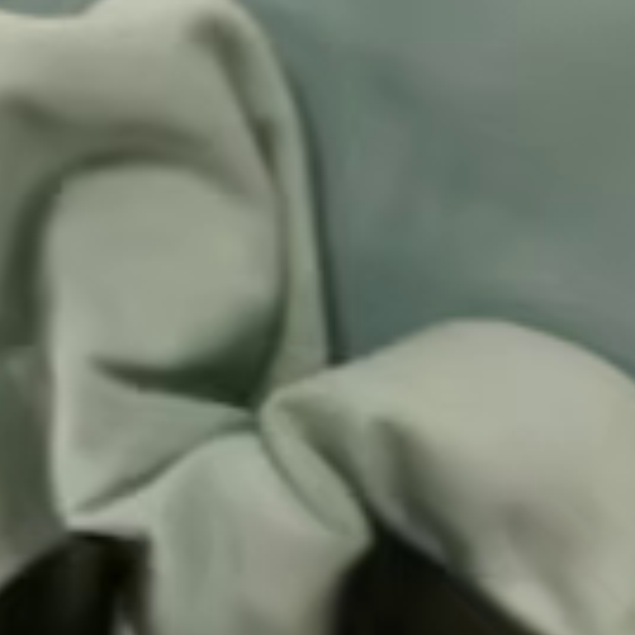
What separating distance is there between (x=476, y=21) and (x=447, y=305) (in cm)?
4.3

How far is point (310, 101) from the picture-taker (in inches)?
6.69

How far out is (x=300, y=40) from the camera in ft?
0.558

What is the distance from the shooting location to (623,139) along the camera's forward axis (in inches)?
6.08

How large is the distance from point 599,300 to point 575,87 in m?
0.032

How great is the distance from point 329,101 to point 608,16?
0.043 m

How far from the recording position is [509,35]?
0.156 meters

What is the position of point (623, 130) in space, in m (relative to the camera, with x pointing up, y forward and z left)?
(0.026, 0.154, -0.042)

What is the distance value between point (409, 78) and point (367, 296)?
34mm

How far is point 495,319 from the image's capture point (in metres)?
0.171

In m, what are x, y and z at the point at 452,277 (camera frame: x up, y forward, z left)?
(0.006, 0.173, -0.021)

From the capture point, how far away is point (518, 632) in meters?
0.145

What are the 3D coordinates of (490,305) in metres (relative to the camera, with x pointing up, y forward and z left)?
(0.002, 0.172, -0.027)

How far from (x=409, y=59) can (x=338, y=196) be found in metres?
0.023

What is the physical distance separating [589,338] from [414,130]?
4.1 centimetres

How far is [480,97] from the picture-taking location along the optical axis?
0.162 meters

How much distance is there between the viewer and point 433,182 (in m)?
0.171

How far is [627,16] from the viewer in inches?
5.77
